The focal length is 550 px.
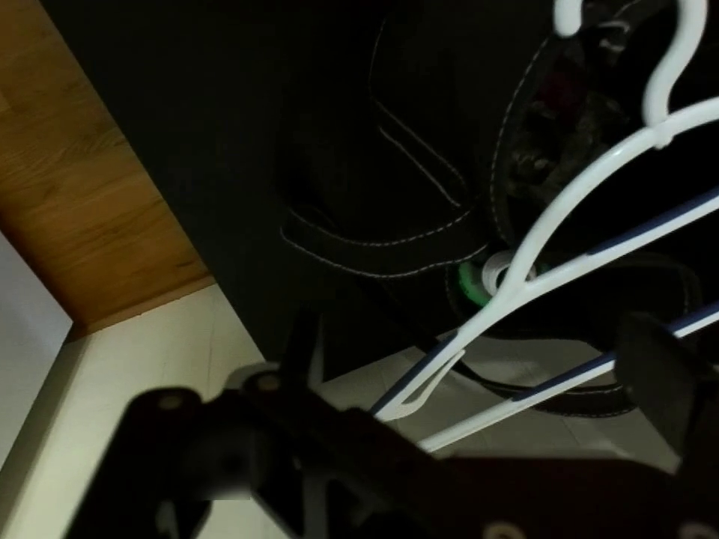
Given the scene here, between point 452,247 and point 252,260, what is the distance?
333 millimetres

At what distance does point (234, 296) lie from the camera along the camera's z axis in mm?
610

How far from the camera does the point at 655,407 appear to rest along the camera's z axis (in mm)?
138

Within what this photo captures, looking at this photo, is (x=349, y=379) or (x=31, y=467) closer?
(x=349, y=379)

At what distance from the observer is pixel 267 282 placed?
608 mm

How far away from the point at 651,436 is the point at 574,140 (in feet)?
0.96

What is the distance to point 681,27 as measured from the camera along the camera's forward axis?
0.22 meters

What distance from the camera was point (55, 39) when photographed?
2.777 feet

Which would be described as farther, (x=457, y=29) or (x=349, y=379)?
(x=349, y=379)

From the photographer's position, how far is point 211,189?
54.5 centimetres

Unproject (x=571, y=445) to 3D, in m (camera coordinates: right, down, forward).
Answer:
(0.211, 0.176, 0.544)

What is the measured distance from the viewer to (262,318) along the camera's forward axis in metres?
0.63

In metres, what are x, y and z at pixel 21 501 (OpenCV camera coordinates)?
(-0.463, 0.318, 0.756)

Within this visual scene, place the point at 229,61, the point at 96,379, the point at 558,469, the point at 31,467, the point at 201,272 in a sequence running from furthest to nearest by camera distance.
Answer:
the point at 201,272 → the point at 96,379 → the point at 31,467 → the point at 229,61 → the point at 558,469

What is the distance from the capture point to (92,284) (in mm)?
1061

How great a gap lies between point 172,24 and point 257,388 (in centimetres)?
44.4

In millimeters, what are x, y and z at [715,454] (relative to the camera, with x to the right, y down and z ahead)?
(57, 29, 87)

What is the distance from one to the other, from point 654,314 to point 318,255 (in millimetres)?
227

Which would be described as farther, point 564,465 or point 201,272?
point 201,272

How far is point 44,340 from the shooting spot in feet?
3.02

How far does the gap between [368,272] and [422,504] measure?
266mm

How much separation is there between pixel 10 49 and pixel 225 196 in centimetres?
55.6

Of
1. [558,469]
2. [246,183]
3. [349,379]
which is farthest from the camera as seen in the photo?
[349,379]
